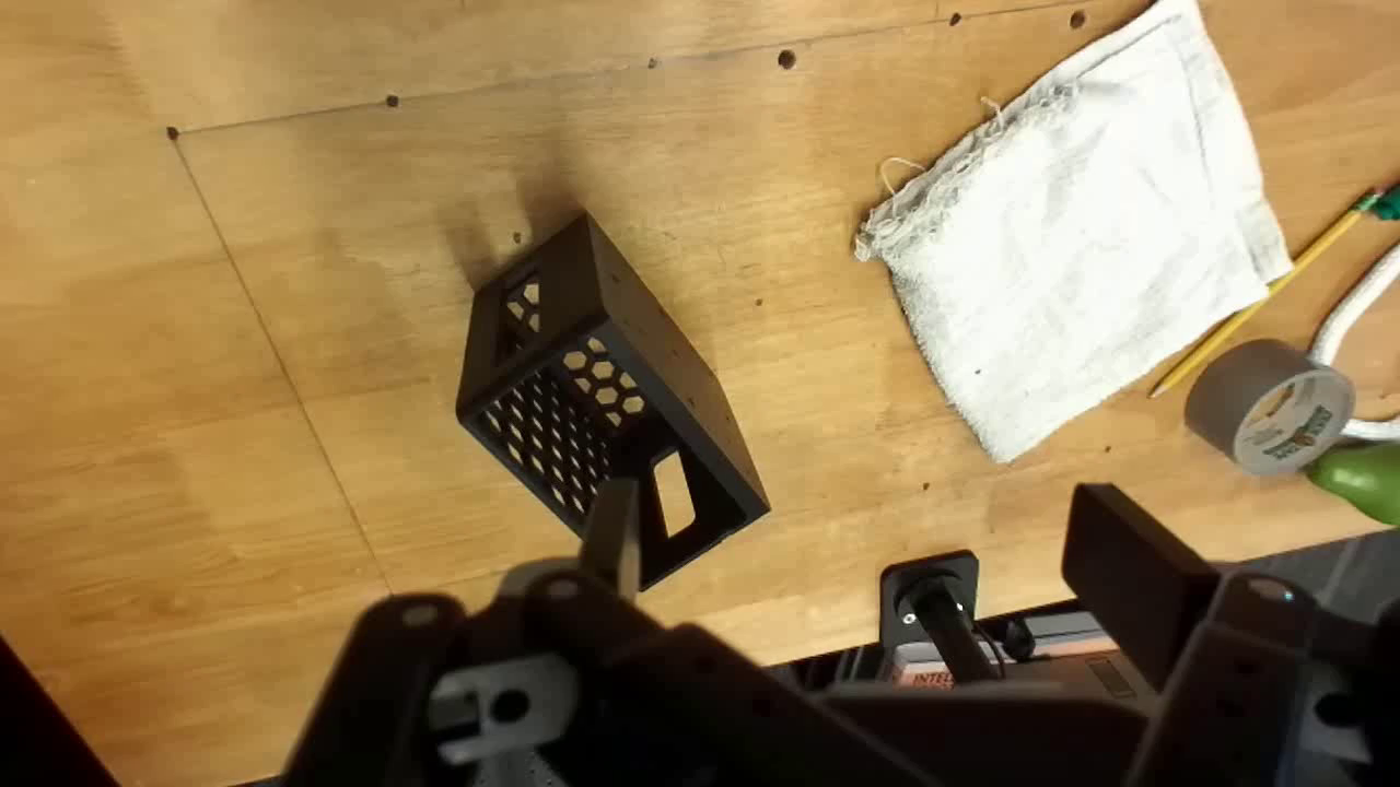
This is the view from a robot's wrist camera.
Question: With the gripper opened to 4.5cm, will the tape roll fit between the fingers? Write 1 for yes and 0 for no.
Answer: 0

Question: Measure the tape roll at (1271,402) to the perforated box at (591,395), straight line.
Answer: about 45cm

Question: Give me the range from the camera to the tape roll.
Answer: about 54cm

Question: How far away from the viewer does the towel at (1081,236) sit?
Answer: about 48cm

